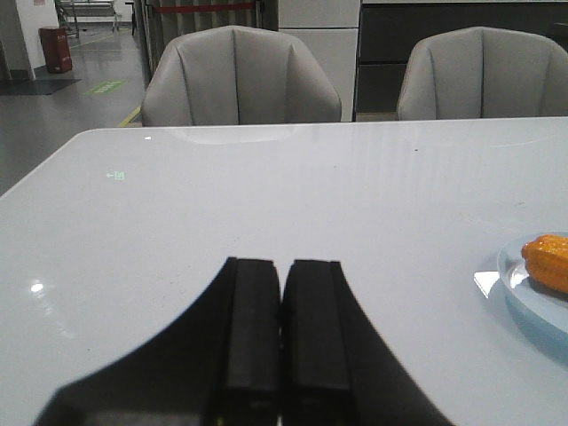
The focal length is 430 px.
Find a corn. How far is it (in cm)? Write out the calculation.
Location: (545, 255)
Edges: (544, 235), (544, 284)
Size in the image = 284 - 235 = 49 px
Actual size ≈ 4.5 cm
Depth = focal length · actual size / size in the image = 430 · 4.5 / 49 = 39.5 cm
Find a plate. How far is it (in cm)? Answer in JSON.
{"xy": [541, 305], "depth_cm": 38.4}
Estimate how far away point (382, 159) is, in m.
0.726
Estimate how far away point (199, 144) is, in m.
0.806
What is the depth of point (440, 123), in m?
0.918
